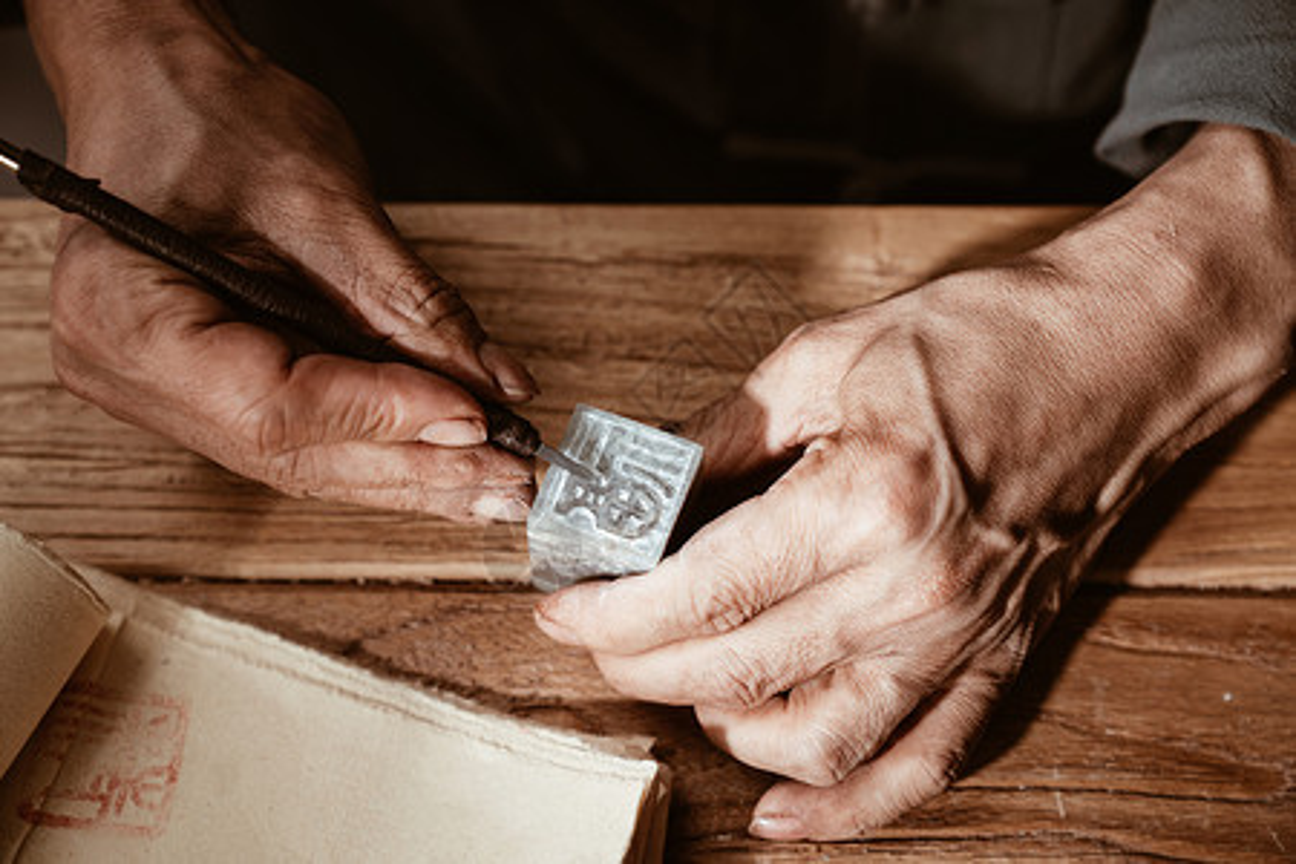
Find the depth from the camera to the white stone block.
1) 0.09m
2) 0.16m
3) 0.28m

3

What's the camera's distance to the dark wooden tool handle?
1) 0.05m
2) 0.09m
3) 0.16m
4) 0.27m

4

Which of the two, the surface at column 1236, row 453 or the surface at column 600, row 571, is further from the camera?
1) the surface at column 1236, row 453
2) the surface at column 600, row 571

1

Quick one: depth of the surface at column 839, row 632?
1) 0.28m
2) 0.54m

1

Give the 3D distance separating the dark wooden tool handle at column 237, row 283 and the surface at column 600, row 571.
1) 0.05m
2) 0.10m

2

